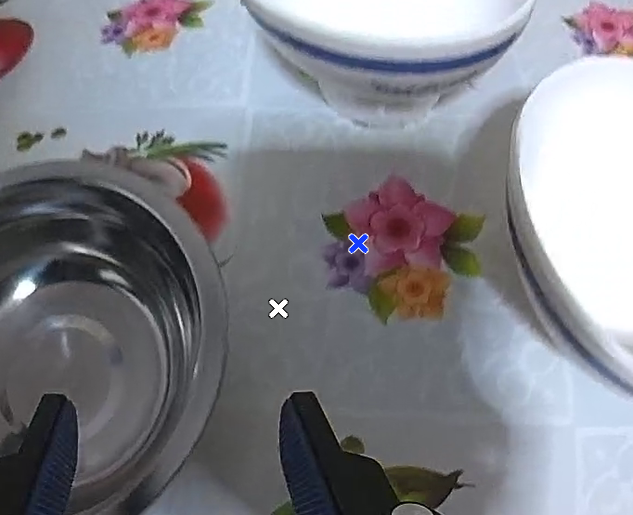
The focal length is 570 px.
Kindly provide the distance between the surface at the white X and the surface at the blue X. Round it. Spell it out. Four centimetres.
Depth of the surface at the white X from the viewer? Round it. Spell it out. Nineteen centimetres.
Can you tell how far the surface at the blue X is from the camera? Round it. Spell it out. Twenty centimetres.
